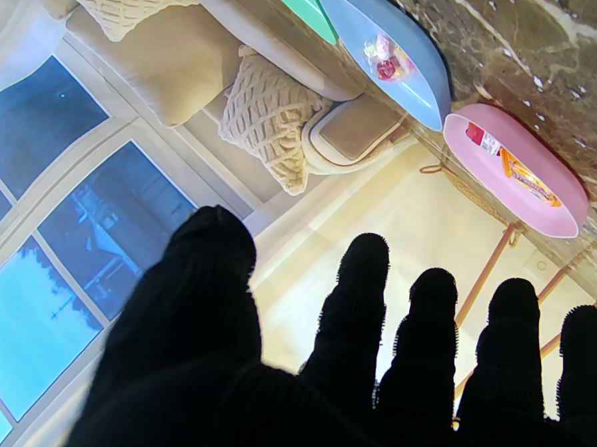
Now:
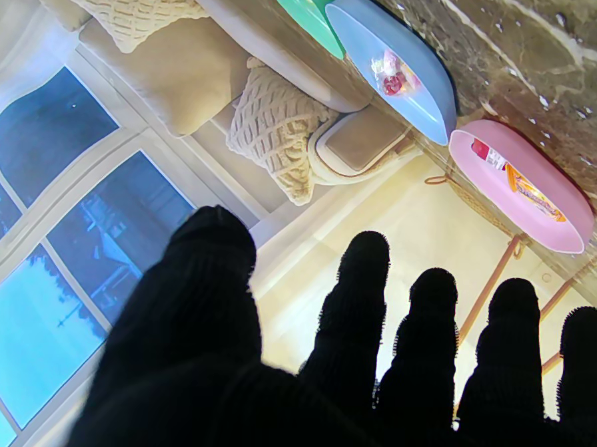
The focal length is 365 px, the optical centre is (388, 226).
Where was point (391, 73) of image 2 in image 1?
[384, 57]
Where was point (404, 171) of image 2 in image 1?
[399, 161]
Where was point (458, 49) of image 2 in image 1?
[452, 30]
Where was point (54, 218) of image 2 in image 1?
[45, 210]
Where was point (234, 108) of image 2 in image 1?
[226, 97]
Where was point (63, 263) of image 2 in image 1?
[55, 254]
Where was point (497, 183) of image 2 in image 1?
[492, 169]
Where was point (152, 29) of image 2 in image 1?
[141, 17]
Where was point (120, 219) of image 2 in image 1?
[113, 210]
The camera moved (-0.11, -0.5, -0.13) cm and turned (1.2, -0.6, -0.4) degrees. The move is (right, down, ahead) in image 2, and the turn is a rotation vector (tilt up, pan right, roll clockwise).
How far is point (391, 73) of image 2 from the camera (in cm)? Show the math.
In image 1: (384, 57)
Lens distortion: small
Without the rotation = (384, 57) rotated by (-1.2, 0.6, 0.4) degrees = (389, 66)
Parallax in y = 66 - 73 = -7 px, too small to triangulate
Estimated depth: about 29.2 cm
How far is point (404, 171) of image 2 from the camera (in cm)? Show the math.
In image 1: (399, 161)
Lens distortion: small
Without the rotation = (399, 161) rotated by (-1.2, 0.6, 0.4) degrees = (403, 169)
Parallax in y = 169 - 171 = -2 px, too small to triangulate
Estimated depth: about 64.1 cm
